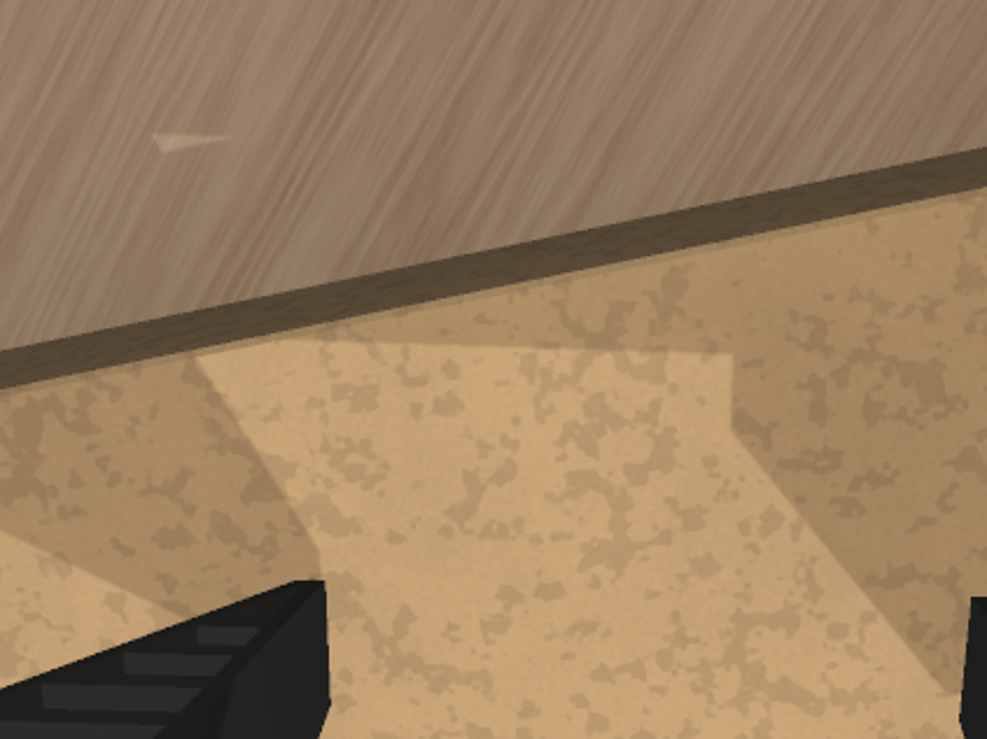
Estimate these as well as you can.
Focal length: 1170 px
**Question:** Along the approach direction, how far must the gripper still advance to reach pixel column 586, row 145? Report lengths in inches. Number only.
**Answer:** 1.2

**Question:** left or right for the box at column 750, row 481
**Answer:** right

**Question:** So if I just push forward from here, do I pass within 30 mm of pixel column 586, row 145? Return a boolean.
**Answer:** False

